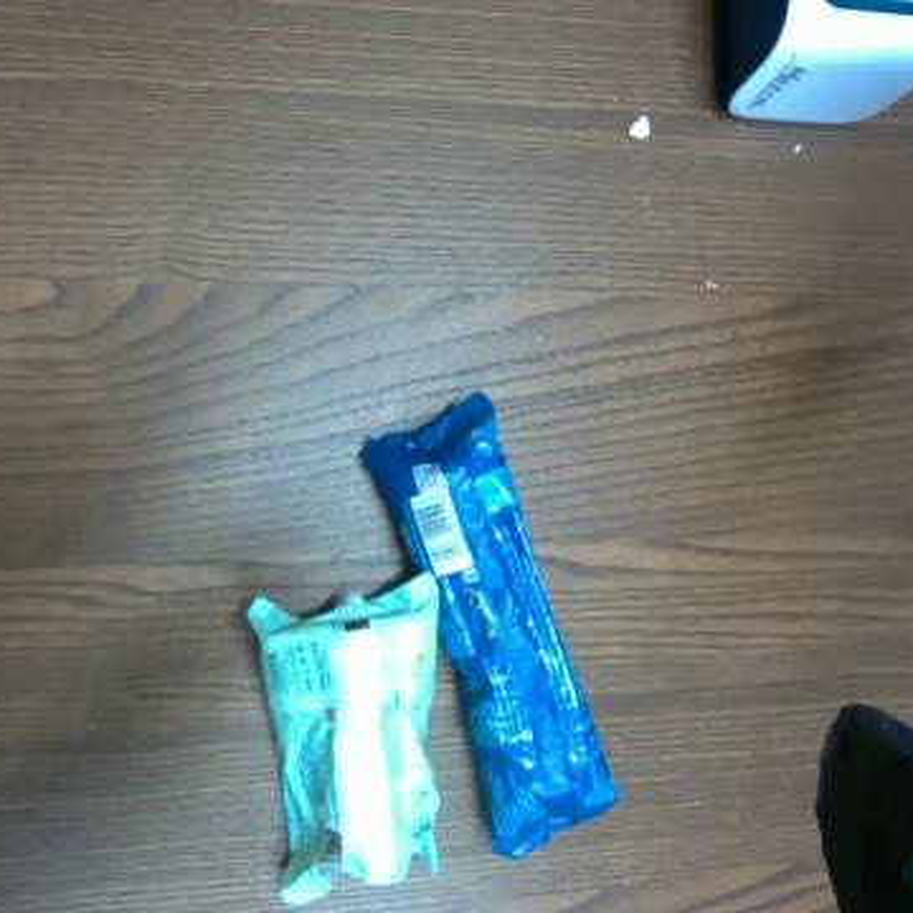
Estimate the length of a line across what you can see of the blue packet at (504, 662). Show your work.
True size ≈ 18.4 cm
Edges: (425, 427), (561, 828)
Size in pixels = √((561 − 425)² + (828 − 427)²) = 423 px
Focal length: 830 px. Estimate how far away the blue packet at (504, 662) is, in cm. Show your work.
Distance = focal length × true size / size in pixels = 830 × 18.4 / 423 = 36.1 cm
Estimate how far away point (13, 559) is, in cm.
34.3
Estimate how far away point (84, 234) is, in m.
0.354
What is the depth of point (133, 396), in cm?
35.5
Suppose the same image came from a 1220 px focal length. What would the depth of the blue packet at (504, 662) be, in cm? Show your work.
Distance = focal length × true size / size in pixels = 1220 × 18.4 / 423 = 53.1 cm
